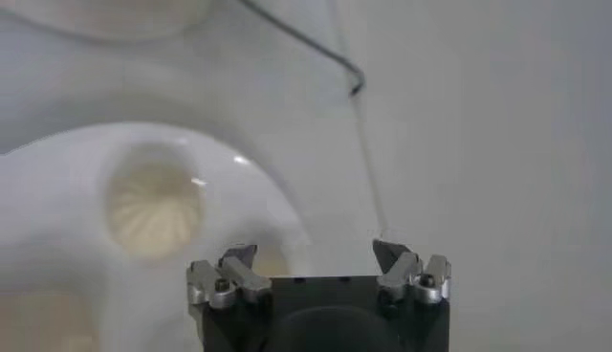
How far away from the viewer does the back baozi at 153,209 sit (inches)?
10.0
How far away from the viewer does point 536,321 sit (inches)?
14.5
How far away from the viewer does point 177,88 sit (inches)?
13.4
